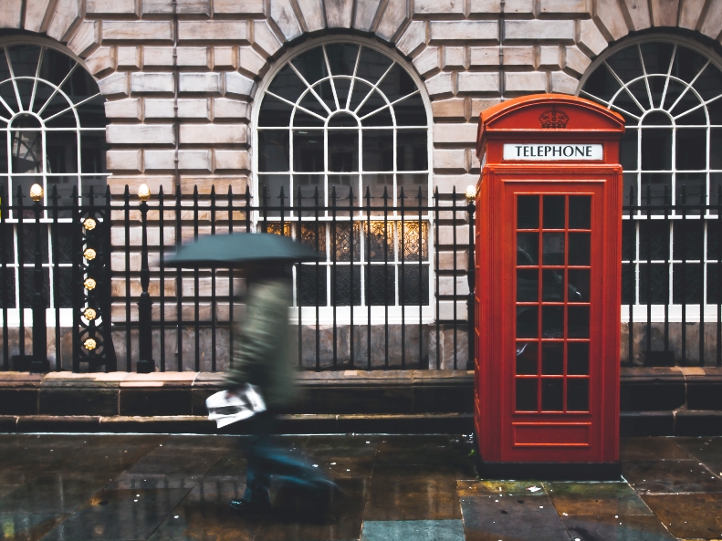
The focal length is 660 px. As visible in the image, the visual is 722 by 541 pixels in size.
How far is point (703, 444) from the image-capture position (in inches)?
228

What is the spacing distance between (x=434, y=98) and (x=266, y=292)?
4866mm

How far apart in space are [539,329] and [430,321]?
351 cm

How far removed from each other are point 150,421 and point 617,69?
700 cm

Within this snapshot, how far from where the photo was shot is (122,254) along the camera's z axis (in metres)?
8.18

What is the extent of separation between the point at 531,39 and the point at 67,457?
681cm

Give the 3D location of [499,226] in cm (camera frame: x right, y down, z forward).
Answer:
(99, -31, 470)

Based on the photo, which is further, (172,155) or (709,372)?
(172,155)

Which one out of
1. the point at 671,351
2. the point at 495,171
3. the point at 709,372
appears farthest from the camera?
the point at 671,351

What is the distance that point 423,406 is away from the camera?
6.29m

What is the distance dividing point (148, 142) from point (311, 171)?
6.64 ft

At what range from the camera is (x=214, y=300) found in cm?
648

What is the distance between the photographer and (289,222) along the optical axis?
831cm

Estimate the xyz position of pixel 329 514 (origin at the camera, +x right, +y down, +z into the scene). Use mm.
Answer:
(-201, 1592, 4296)

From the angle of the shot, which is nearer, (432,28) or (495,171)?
(495,171)

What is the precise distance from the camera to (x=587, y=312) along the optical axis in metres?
4.76

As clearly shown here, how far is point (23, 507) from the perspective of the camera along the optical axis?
4.51 metres

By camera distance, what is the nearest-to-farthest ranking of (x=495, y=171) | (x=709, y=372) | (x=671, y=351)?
(x=495, y=171) < (x=709, y=372) < (x=671, y=351)

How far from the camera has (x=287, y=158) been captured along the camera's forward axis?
844cm

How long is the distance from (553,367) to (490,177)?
1466mm

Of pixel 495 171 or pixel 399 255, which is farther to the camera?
pixel 399 255

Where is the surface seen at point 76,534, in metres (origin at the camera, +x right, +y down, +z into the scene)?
(-1.74, 1.61, 4.07)

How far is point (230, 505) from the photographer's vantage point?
4.44 m
